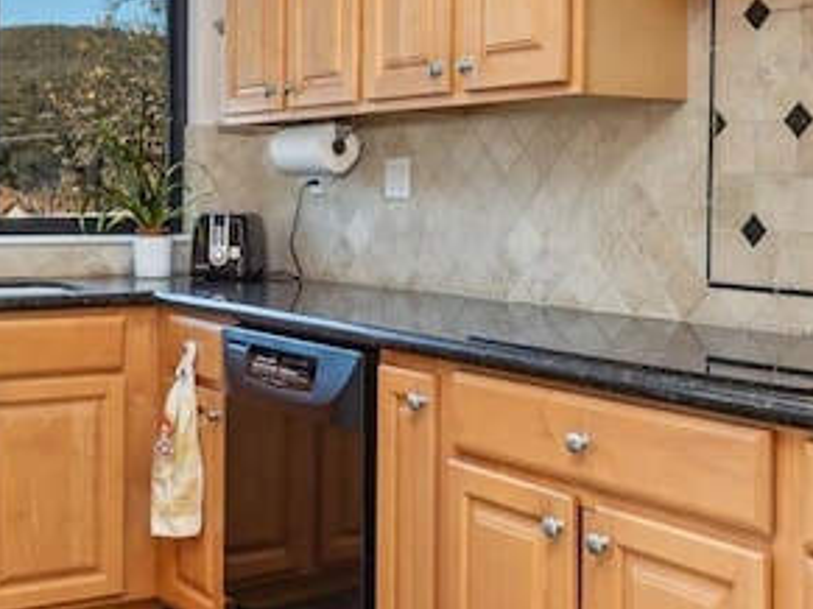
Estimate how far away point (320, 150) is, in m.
3.46
